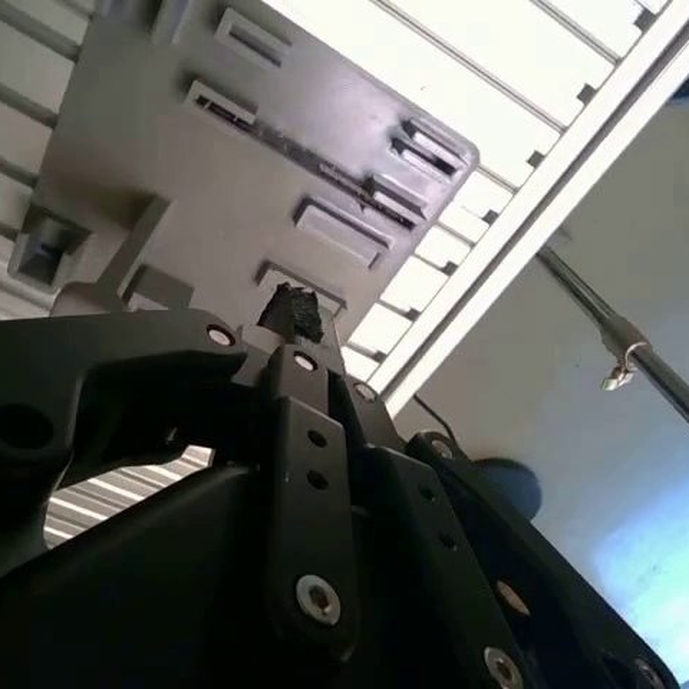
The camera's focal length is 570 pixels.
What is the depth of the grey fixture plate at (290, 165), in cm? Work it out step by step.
Actual size ~ 22.7 cm
Opposite edges: (57, 125), (448, 200)
Apparent size = sqrt((448 - 57)**2 + (200 - 125)**2) = 398 px
Distance from the camera = focal length * actual size / apparent size = 570 * 22.7 / 398 = 32.5 cm
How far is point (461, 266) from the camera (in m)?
0.364
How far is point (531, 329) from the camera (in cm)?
131.3
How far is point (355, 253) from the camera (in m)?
0.345
